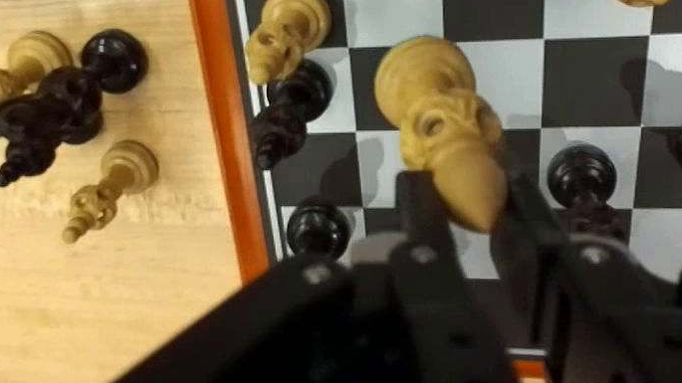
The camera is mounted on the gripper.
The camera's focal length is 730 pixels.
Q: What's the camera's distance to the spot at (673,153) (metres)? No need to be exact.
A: 0.30 m.
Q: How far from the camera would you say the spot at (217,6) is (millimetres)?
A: 315 mm.
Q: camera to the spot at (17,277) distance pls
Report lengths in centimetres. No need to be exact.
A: 43 cm.
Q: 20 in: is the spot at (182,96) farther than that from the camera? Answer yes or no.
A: No.
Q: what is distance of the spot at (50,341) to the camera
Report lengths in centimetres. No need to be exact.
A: 46 cm.
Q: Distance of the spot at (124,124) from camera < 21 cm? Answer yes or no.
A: No.
